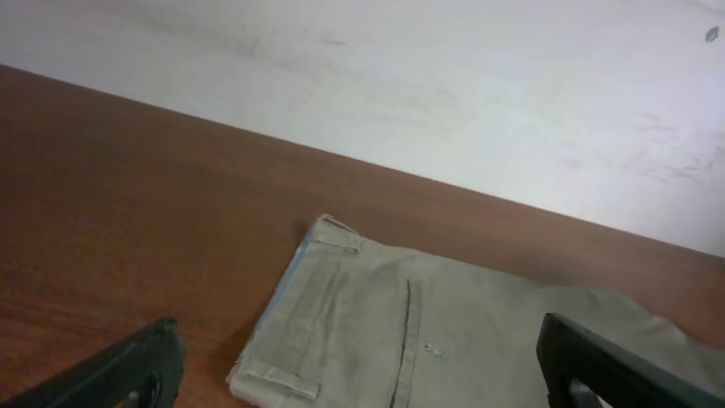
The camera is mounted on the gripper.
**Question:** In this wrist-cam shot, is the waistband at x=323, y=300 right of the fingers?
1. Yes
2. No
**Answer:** 2

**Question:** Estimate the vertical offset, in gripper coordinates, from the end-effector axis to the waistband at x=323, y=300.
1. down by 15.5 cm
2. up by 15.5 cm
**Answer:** 1

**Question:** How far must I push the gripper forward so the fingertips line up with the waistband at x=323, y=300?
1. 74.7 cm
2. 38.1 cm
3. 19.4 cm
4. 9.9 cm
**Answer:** 3

